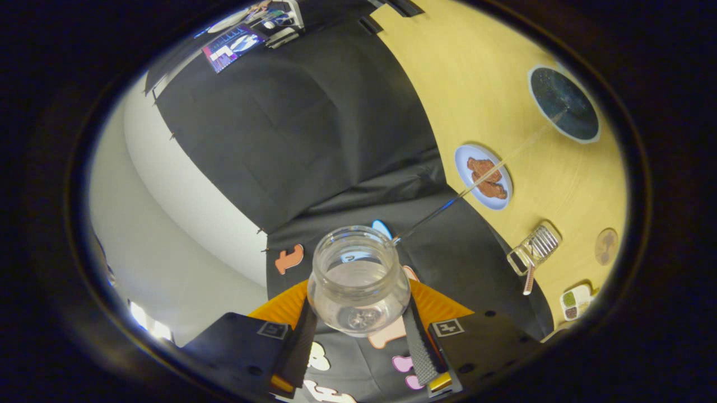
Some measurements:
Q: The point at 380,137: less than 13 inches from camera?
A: No
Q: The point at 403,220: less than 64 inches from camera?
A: Yes
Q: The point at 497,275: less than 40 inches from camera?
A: Yes
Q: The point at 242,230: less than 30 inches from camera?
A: No
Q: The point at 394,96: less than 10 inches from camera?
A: No
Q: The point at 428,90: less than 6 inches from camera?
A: No
